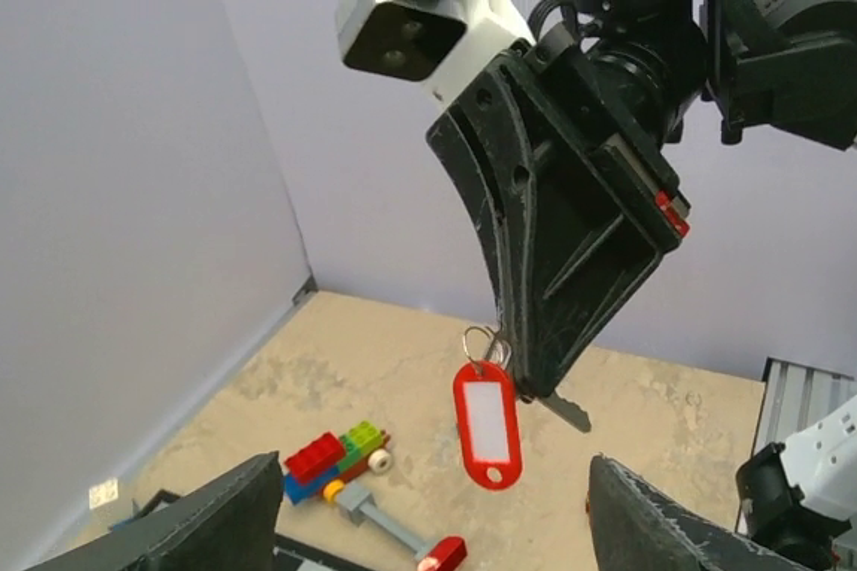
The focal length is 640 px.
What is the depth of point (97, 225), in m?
0.751
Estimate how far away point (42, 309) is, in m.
0.714
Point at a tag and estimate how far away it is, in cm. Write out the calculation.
Position in the image: (483, 383)
Endpoints: (458, 428), (516, 422)
Size in the image = √((516 - 458)² + (428 - 422)²) = 58 px
Real size ≈ 2.0 cm
Distance from the camera = focal length × real size / size in the image = 640 × 2.0 / 58 = 22.1 cm
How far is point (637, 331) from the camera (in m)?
0.895
